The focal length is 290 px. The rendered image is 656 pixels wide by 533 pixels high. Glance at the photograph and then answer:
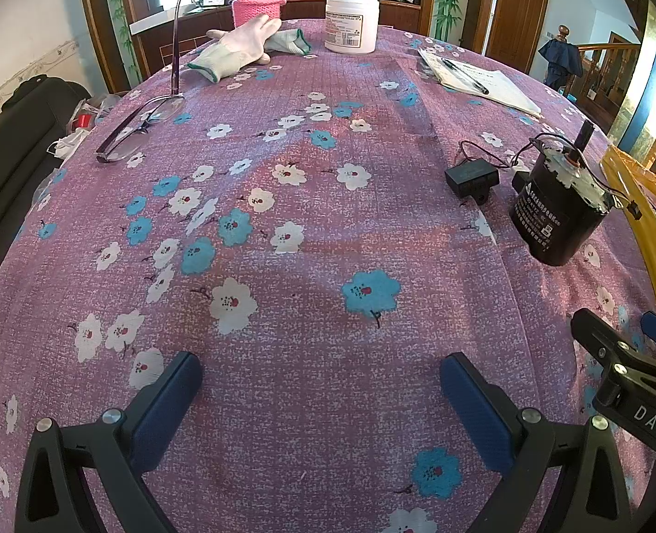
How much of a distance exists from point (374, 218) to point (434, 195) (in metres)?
0.048

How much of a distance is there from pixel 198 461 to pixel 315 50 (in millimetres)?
520

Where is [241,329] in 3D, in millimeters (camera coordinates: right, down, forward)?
(-38, 27, 118)

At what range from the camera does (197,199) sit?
6.42 inches

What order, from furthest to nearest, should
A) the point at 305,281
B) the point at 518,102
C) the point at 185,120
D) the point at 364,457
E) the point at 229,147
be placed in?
the point at 518,102, the point at 185,120, the point at 229,147, the point at 305,281, the point at 364,457

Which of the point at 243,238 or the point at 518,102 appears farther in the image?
the point at 518,102

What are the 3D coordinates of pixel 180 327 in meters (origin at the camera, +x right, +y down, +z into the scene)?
(-0.068, 0.028, 0.117)

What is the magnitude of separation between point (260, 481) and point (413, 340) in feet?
0.283

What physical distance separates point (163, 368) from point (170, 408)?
0.035 meters

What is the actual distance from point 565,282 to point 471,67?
1.543ft

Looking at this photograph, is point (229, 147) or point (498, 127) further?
point (498, 127)

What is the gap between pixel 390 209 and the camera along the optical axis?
6.31 inches

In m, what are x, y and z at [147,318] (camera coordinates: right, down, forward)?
(-0.088, 0.025, 0.117)

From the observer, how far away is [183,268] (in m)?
0.133

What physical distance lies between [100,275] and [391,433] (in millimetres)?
174

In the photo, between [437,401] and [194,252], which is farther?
[194,252]

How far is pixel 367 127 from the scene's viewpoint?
0.705 feet

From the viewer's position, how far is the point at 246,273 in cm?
13.4

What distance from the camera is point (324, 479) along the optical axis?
8.4 centimetres

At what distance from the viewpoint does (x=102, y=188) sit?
0.172 meters

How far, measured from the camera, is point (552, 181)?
0.376 feet

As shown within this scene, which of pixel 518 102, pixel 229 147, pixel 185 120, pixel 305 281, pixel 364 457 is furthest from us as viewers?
pixel 518 102

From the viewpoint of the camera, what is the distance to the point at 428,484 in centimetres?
8.1
